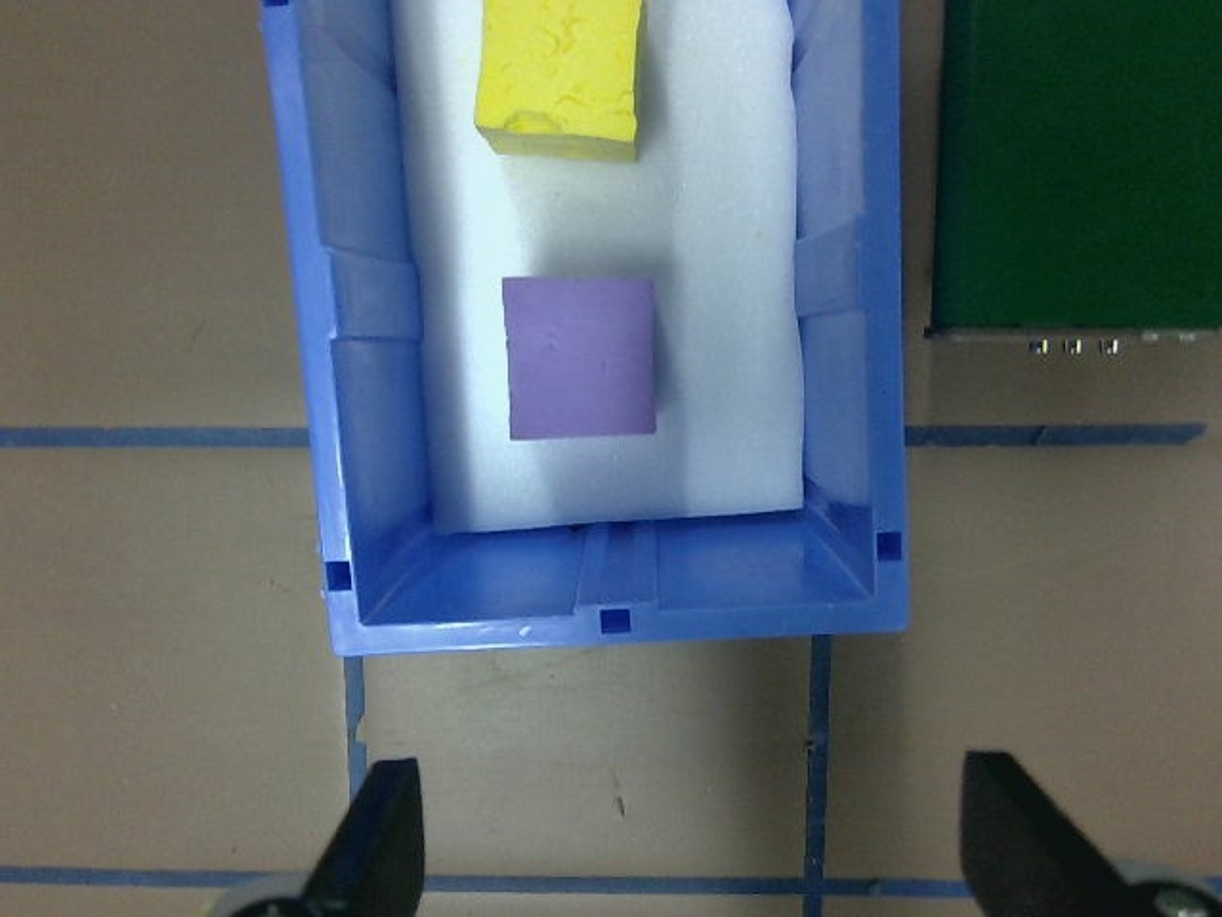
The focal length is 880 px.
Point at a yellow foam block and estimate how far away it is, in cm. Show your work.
Pixel: (558, 71)
Opposite edges: (481, 72), (634, 80)
Size in the image = sqrt((634 - 481)**2 + (80 - 72)**2) = 153 px
Actual size ~ 5.6 cm
Depth = focal length * actual size / size in the image = 880 * 5.6 / 153 = 32.2 cm
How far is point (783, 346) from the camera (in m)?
0.394
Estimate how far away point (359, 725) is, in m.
0.463
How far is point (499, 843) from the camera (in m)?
0.470
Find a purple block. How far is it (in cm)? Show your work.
Pixel: (579, 333)
Opposite edges: (577, 279), (581, 436)
Size in the image = sqrt((581 - 577)**2 + (436 - 279)**2) = 157 px
Actual size ~ 6.0 cm
Depth = focal length * actual size / size in the image = 880 * 6.0 / 157 = 33.6 cm
